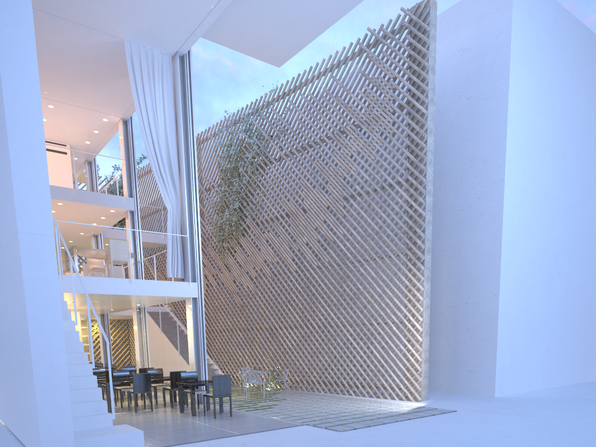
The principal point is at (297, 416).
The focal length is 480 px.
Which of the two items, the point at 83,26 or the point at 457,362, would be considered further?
the point at 457,362

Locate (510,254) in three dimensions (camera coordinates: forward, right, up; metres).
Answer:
(5.67, 2.51, 1.92)

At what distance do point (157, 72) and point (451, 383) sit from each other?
4.89 meters

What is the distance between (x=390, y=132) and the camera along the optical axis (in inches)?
209

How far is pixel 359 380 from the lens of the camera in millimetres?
7663

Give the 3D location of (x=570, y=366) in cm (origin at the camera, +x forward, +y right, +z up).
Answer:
(697, 397, 71)

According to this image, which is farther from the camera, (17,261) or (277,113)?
(277,113)

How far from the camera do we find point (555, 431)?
12.2ft

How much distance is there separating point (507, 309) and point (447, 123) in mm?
2433

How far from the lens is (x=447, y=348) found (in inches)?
248

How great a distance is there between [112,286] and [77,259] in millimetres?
5999

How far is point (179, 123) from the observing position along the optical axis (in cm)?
515

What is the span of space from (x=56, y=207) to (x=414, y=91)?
15.6 ft

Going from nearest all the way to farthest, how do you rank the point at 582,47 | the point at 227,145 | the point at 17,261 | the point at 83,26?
the point at 17,261, the point at 83,26, the point at 582,47, the point at 227,145

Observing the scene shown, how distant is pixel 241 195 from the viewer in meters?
7.31

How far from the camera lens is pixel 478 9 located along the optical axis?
5.45 meters

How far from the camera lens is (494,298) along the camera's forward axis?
569cm

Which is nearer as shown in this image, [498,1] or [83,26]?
[83,26]

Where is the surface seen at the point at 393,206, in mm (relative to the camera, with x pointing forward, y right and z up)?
(5412, 1082, 2364)

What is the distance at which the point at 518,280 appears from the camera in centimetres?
585

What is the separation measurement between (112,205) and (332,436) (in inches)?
196

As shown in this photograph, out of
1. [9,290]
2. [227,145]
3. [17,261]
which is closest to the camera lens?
[17,261]

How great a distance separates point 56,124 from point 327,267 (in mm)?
4266
